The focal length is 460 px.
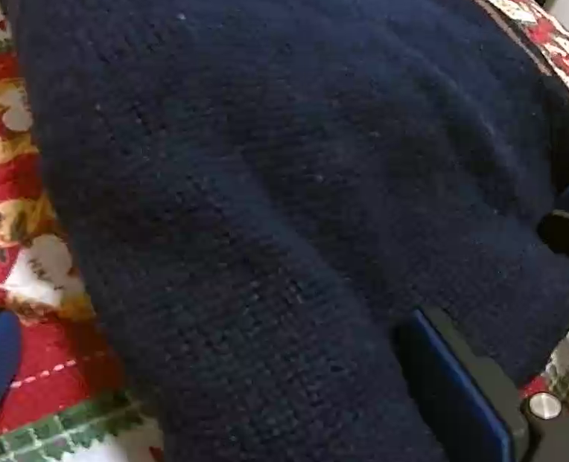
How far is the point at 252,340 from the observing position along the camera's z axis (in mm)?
83

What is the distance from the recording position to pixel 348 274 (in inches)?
4.17

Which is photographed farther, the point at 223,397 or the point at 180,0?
the point at 180,0

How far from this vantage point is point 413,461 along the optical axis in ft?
0.264

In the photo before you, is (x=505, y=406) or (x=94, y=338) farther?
(x=94, y=338)

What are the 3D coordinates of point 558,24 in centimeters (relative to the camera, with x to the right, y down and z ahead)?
(46.4, -31.1, 59.2)

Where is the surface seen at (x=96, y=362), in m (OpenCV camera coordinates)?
(-0.047, 0.035, 0.108)

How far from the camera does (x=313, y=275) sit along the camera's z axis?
0.303 ft

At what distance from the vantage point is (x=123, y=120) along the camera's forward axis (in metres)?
0.093

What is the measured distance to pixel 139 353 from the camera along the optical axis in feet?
0.282

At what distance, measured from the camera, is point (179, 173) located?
91 mm

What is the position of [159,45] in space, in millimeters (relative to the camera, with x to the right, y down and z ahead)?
(-28, -43, 97)

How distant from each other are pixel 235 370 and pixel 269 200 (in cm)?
3.8

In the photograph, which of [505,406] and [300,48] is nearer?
[505,406]

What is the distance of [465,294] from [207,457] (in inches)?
3.30

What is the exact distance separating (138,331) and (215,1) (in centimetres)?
8.4

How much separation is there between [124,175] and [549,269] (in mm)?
145

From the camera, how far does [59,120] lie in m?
0.096

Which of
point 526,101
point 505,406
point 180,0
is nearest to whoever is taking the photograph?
point 505,406

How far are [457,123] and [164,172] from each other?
9.7 cm

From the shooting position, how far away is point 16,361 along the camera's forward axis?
3.81 inches

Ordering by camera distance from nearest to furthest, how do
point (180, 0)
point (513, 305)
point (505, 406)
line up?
point (505, 406) → point (180, 0) → point (513, 305)

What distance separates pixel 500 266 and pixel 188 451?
0.352ft
